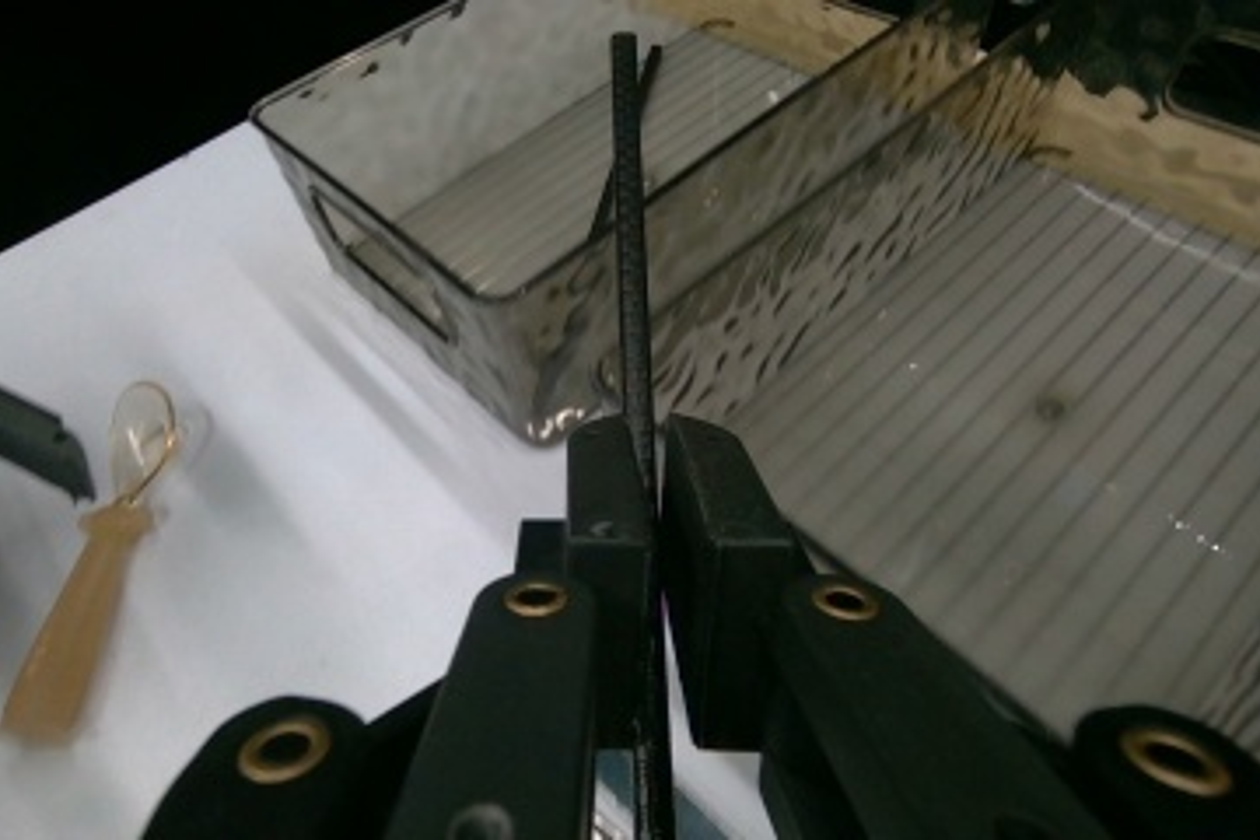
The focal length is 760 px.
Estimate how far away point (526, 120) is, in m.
0.372
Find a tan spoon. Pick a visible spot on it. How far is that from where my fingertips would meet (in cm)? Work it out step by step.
Where the fingertips would meet: pixel (629, 479), depth ≈ 11.2 cm
Tan spoon: pixel (92, 579), depth ≈ 24.9 cm
Ahead = object depth - fingertip depth = 24.9 - 11.2 = 13.7 cm
Right of the fingertips ≈ -16.6 cm
Down from the fingertips ≈ 4.3 cm
Distance = √(ahead² + right² + down²) = √(13.7² + (-16.6)² + 4.3²) = 21.9 cm
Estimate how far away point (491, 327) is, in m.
0.216
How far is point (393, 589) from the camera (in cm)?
24.5
